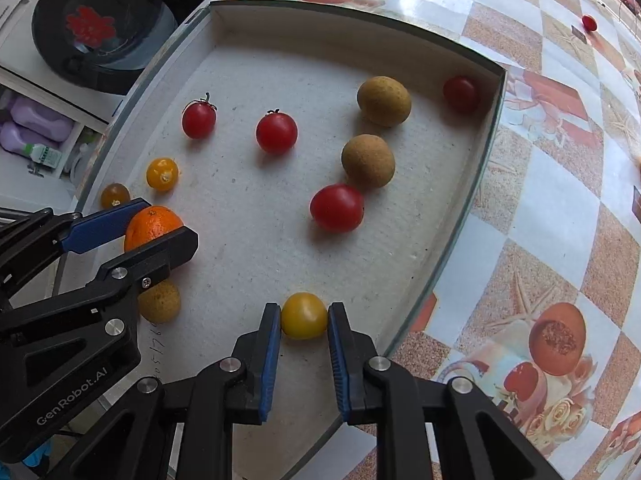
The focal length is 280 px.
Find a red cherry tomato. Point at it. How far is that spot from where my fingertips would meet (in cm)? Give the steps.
Where the fingertips would meet: at (304, 319), depth ≈ 12.9 cm
Red cherry tomato: at (337, 205), depth ≈ 11.6 cm
Forward = object depth - fingertip depth = 11.6 - 12.9 = -1.3 cm
Right of the fingertips ≈ 1.4 cm
Down from the fingertips ≈ -5.3 cm
Total distance = sqrt(forward^2 + right^2 + down^2) = sqrt((-1.3)^2 + 1.4^2 + (-5.3)^2) = 5.6 cm
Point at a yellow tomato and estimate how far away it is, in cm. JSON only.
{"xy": [303, 312], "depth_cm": 11.4}
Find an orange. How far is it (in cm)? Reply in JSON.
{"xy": [151, 223], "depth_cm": 12.8}
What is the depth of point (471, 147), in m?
0.121
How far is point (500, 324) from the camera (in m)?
0.110
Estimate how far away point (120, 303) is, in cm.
8.3
